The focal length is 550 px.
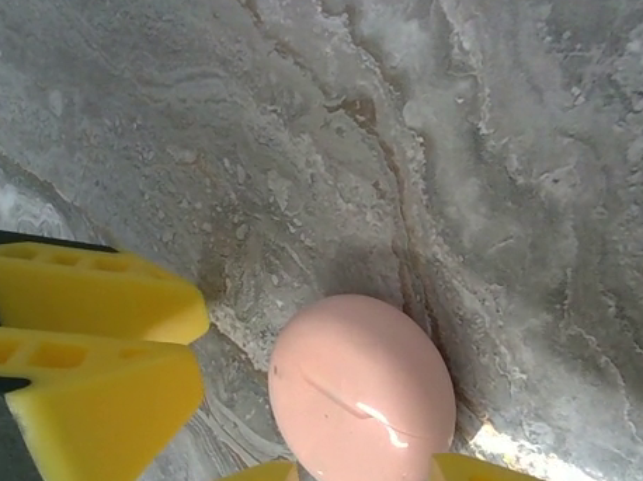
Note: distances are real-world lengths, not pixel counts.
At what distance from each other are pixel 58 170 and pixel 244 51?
4.83 inches

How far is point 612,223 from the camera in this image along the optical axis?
97mm

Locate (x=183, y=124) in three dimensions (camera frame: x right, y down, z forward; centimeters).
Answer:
(-4.3, -3.6, 17.6)

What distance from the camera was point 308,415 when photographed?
123 millimetres

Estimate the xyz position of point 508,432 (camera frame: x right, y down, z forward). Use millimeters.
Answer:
(41, 43, 117)

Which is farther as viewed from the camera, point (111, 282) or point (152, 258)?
point (152, 258)

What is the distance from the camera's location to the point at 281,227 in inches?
6.05

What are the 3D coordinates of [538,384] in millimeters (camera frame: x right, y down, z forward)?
(45, 30, 111)

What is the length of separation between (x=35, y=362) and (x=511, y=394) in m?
0.10

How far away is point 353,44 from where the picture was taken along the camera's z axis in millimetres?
130

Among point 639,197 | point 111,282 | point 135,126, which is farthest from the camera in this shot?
point 135,126

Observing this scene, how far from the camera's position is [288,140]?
0.483ft

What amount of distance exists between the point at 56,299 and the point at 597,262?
0.13 metres

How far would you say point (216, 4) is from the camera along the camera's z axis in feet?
0.52

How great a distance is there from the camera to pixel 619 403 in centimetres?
10.0

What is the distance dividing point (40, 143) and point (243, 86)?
13.1cm

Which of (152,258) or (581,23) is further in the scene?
(152,258)

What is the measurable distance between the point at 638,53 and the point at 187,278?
14.4 cm

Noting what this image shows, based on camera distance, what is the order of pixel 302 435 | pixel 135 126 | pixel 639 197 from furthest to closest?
pixel 135 126 > pixel 302 435 > pixel 639 197

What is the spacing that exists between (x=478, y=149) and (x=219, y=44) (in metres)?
0.09

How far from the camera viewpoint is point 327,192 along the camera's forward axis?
141 millimetres

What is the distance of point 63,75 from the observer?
219mm

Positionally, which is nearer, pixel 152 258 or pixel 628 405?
pixel 628 405
